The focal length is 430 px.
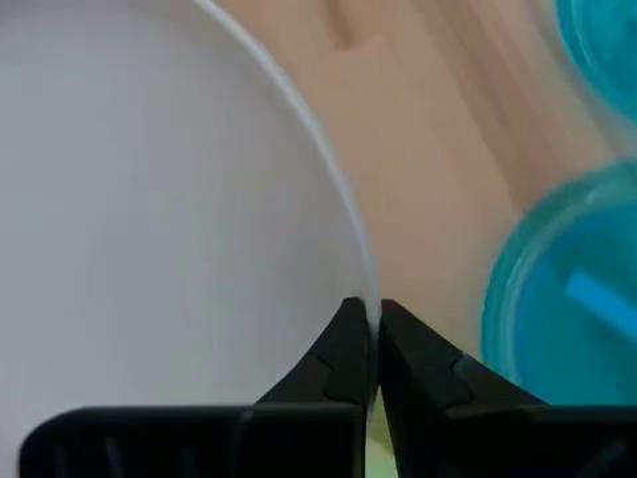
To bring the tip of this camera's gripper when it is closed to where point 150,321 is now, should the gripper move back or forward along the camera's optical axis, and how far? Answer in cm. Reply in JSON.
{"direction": "forward", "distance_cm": 2.6}

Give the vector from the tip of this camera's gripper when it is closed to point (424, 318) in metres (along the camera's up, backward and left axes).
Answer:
(-0.015, -0.076, -0.031)

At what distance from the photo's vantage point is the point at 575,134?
19.0 cm

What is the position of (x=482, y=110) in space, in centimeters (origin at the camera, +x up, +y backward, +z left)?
(6.1, -20.0, -7.8)

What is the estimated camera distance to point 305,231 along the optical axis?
110 millimetres

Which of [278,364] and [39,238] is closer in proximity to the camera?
[278,364]

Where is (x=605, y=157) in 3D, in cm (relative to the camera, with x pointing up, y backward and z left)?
(3.6, -18.6, -12.9)

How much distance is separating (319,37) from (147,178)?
14.1 cm

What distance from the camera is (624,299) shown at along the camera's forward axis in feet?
0.56

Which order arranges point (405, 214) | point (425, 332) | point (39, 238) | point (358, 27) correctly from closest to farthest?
1. point (425, 332)
2. point (39, 238)
3. point (405, 214)
4. point (358, 27)

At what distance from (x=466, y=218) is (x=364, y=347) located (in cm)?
13.1

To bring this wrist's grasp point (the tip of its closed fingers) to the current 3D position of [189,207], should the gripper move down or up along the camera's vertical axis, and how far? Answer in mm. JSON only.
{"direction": "up", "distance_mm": 28}

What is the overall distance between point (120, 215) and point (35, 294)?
0.144 ft

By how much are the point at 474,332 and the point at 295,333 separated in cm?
9.8

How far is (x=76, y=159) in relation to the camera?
5.15 inches

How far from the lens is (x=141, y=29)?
4.30 inches

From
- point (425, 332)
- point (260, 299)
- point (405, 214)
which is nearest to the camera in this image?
point (425, 332)

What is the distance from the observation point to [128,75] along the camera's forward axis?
116 millimetres

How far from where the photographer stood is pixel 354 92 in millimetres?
214

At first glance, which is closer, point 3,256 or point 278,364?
point 278,364

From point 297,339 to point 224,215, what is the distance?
0.04 m

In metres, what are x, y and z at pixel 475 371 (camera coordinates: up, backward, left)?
(-0.021, -0.068, -0.025)

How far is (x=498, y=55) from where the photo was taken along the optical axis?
0.673 ft

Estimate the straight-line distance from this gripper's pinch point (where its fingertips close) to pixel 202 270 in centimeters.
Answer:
5.2

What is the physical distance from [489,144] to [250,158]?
131mm

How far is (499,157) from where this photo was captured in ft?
0.64

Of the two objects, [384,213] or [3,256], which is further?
[384,213]
